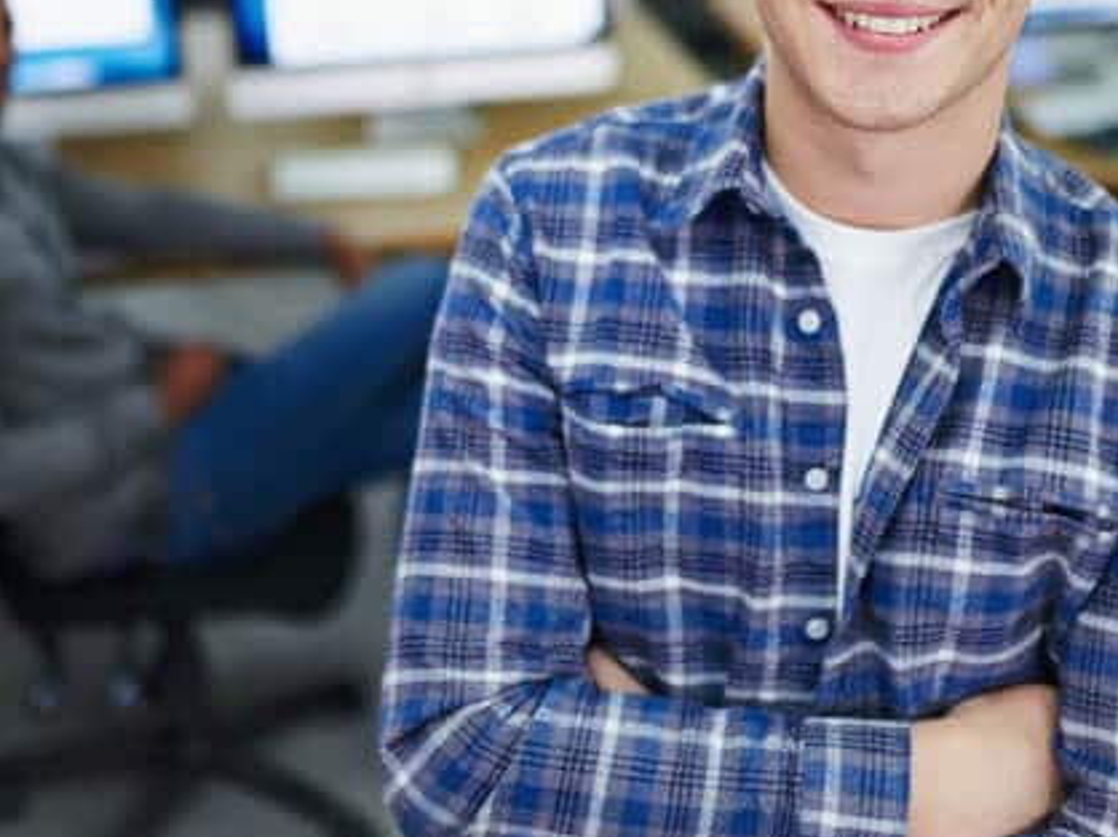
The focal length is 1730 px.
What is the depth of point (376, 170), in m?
2.568
